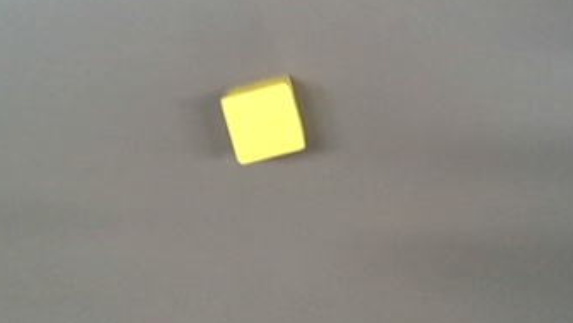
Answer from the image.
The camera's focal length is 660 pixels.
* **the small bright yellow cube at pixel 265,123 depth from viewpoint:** 47.0 cm
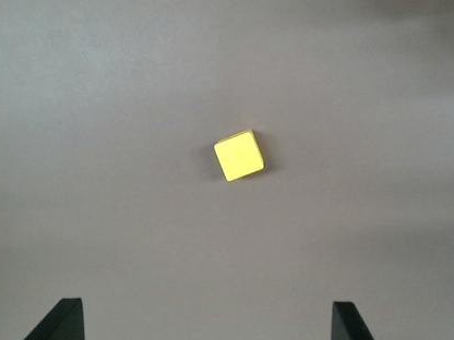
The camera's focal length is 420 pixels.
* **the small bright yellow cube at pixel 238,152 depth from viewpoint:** 52.7 cm
